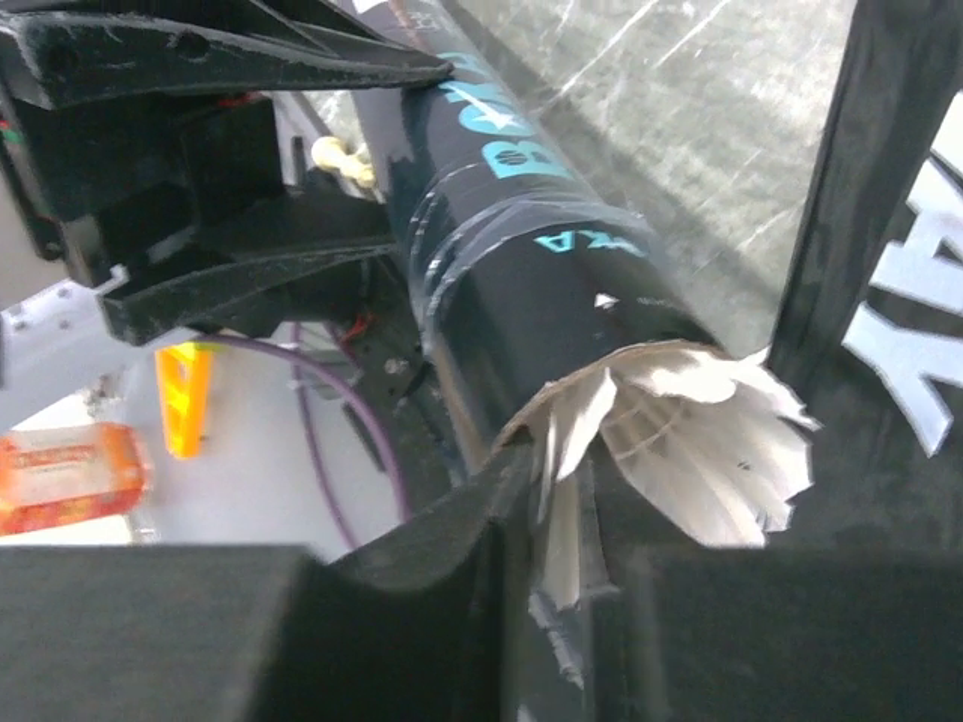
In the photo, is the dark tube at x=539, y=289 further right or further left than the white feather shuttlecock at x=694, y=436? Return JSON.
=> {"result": "left"}
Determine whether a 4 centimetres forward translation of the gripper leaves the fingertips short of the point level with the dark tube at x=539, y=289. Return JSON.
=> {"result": false}
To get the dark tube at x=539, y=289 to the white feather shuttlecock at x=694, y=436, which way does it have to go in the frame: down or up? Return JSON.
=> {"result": "down"}
